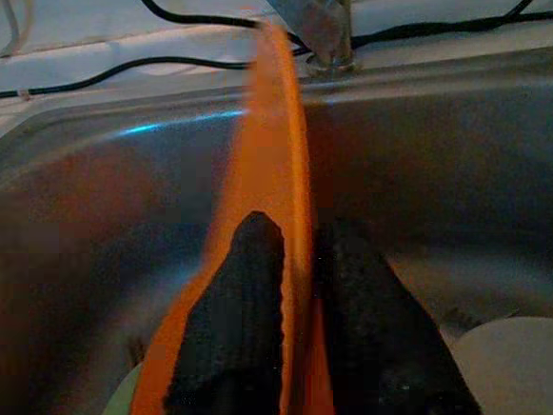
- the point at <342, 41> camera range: 0.275 meters
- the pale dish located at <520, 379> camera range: 0.251 meters
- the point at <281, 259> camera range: 0.077 meters
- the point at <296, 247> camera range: 0.088 meters
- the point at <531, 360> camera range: 0.258 meters
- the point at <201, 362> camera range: 0.059 meters
